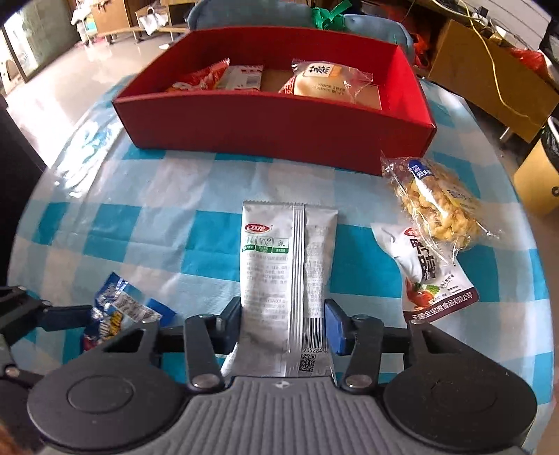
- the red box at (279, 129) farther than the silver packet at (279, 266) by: 4.8 cm.
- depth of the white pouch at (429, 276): 16.4 cm.
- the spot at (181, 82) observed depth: 25.9 cm.
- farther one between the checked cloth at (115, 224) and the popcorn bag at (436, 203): The checked cloth.
